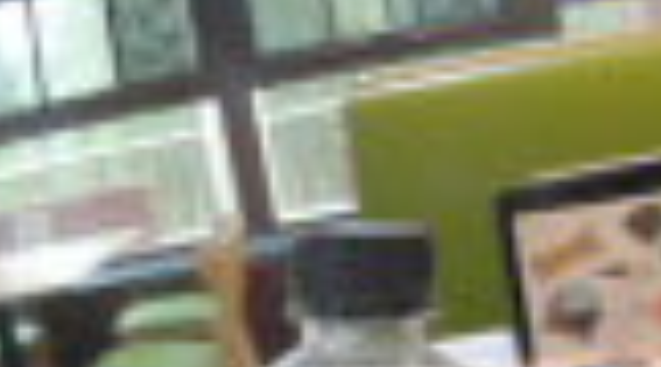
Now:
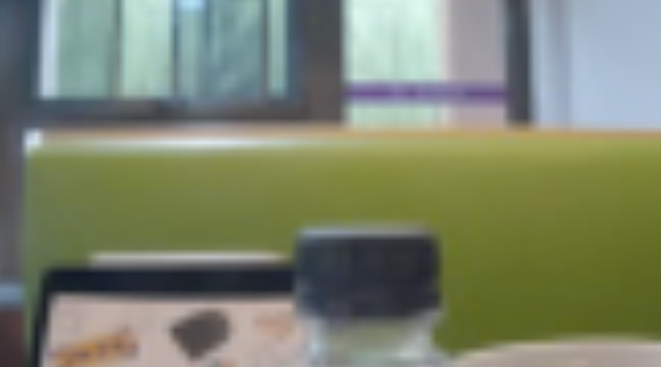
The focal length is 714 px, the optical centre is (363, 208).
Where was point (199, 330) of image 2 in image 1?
[646, 220]
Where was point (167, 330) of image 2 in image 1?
[620, 226]
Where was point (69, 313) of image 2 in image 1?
[533, 226]
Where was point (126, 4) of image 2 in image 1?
out of view
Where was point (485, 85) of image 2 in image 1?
out of view
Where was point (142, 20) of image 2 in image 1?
out of view
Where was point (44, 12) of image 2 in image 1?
out of view
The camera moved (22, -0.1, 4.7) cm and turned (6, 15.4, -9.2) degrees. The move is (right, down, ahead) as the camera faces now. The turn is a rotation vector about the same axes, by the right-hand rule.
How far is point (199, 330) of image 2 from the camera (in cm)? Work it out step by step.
In image 1: (646, 220)
Lens distortion: too large to triangulate
Estimated depth ≈ 60.6 cm
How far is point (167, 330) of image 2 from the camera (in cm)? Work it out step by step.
In image 1: (620, 226)
Lens distortion: too large to triangulate
Estimated depth ≈ 59.5 cm
